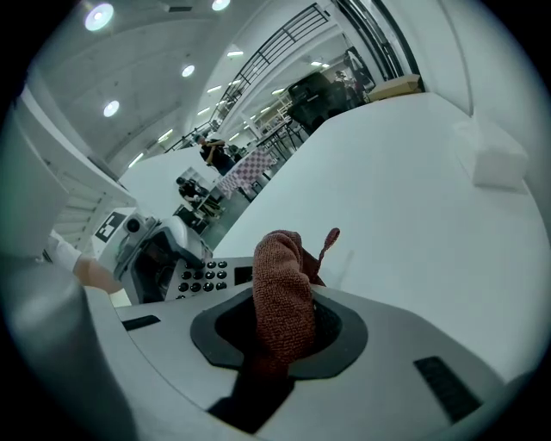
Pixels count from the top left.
From where the picture was taken, the reddish-brown cloth located at <280, 279> is about 2.9 inches away.
From where the picture was taken, the spot at <281, 297> is about 2.7 inches away.
From where the picture was taken, the spot at <232, 283> is about 4.3 inches away.
From where the picture was taken, the spot at <207, 264> is about 4.6 inches away.
From where the picture was taken, the spot at <233, 247> is about 12.2 inches away.
From where the picture was taken, the spot at <220, 102> is about 153.7 inches away.
